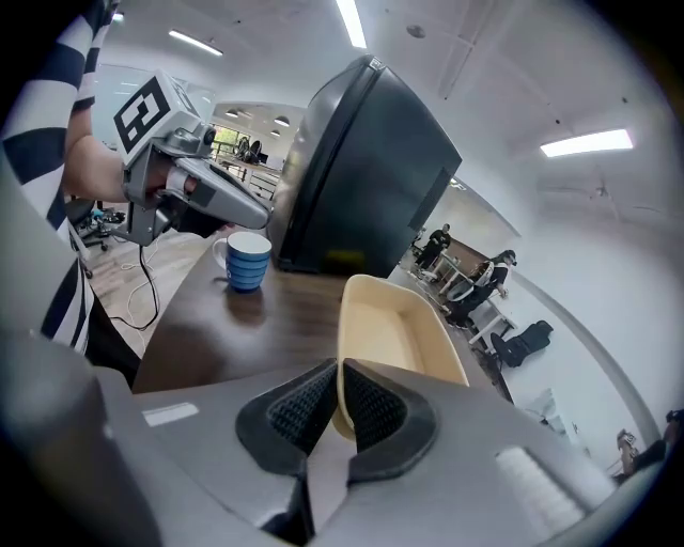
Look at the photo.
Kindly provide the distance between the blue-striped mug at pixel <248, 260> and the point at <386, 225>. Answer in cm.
Roughly 35.1 centimetres
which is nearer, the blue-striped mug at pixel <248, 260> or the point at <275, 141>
The blue-striped mug at pixel <248, 260>
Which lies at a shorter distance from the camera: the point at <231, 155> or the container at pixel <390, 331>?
The container at pixel <390, 331>
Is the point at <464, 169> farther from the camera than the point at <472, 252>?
No
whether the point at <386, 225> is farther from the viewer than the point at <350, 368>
Yes
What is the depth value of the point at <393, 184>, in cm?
Roughly 35.0 centimetres
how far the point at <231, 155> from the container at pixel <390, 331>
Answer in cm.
Roughly 327.8 centimetres
